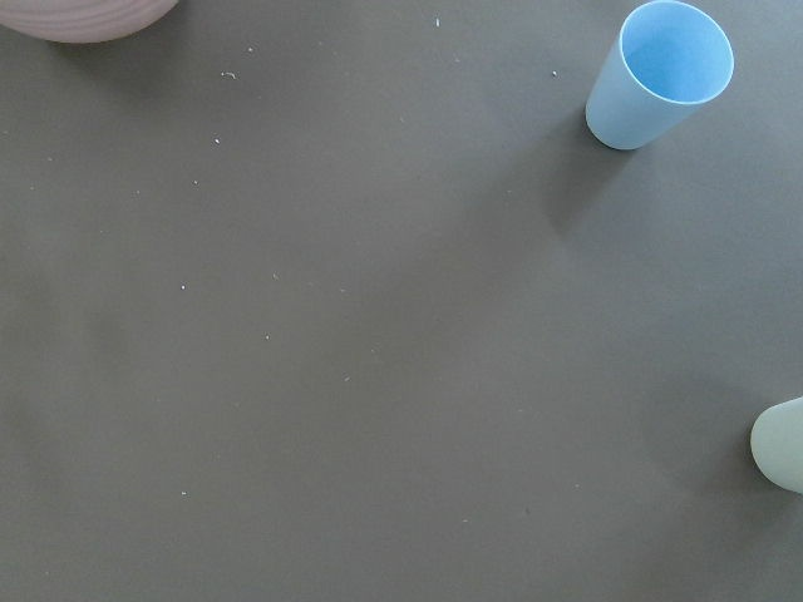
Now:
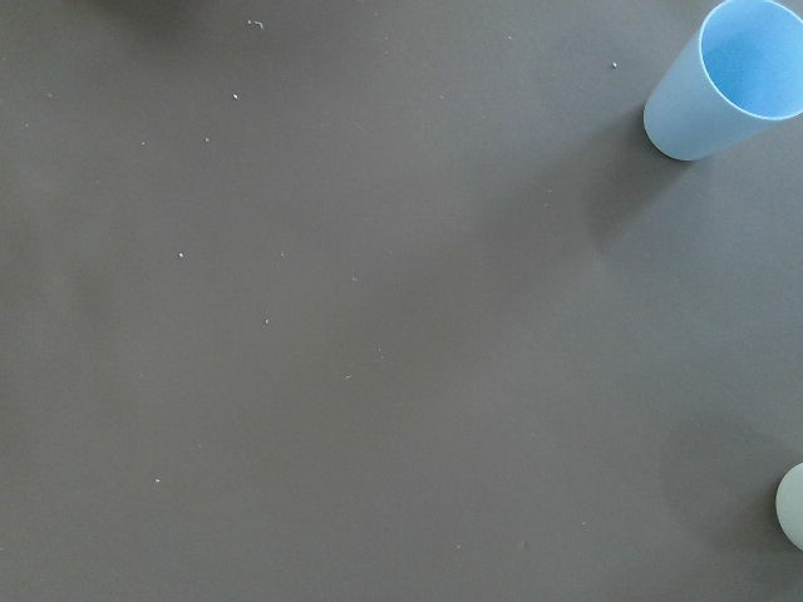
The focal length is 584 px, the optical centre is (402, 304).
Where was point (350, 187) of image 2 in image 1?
[330, 209]
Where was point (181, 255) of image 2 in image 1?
[183, 287]
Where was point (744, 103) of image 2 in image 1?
[669, 93]
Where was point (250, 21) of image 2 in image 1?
[223, 74]
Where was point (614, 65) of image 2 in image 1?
[553, 74]
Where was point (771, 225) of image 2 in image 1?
[713, 198]
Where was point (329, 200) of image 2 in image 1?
[312, 222]
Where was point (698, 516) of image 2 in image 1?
[681, 467]
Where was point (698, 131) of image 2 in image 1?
[632, 122]
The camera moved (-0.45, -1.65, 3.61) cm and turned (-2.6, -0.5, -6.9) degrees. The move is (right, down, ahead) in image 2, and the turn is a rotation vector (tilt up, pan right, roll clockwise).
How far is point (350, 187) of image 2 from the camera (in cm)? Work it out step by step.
In image 1: (330, 209)
Lens distortion: small
With the camera's turn undone = (330, 209) rotated by (2.6, 0.5, 6.9) degrees = (348, 174)
Shift in y = 174 - 187 = -13 px
Pixels from centre = 174 - 304 = -130 px
Depth = (focal length × move down - pixels from centre × move ahead) / shift = (584 × (-1.65) - (-130) × 3.61) / (-13) = (-963.6 - (-469.3)) / (-13) = -494.3 / (-13) = 38.0 cm
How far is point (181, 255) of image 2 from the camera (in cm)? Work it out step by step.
In image 1: (183, 287)
Lens distortion: small
With the camera's turn undone = (183, 287) rotated by (2.6, 0.5, 6.9) degrees = (193, 235)
Shift in y = 235 - 255 = -20 px
Pixels from centre = 235 - 304 = -69 px
Depth = (focal length × move down - pixels from centre × move ahead) / shift = (584 × (-1.65) - (-69) × 3.61) / (-20) = (-963.6 - (-249.09)) / (-20) = -714.51 / (-20) = 35.7 cm
